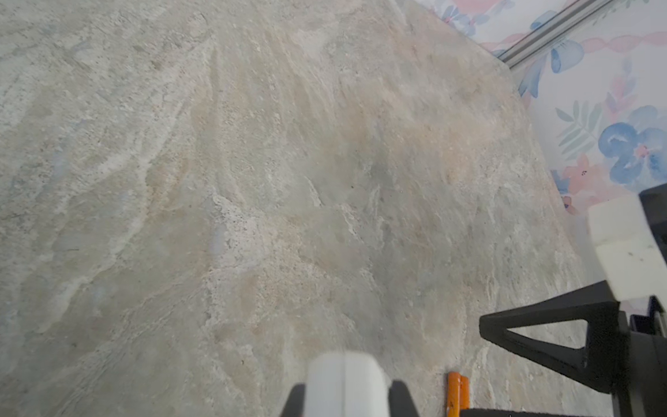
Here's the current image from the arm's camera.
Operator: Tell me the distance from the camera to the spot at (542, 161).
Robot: Estimated at 701 millimetres.
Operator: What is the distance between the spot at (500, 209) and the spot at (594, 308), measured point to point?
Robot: 317 millimetres
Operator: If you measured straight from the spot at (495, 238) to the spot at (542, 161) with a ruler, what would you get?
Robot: That's roughly 313 millimetres.
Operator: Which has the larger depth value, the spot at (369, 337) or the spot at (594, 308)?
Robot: Farther: the spot at (369, 337)
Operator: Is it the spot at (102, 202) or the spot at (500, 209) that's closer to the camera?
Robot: It's the spot at (102, 202).
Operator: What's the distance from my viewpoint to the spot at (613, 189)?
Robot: Somewhere near 686 millimetres.
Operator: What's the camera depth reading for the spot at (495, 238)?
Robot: Roughly 477 millimetres from the viewpoint.
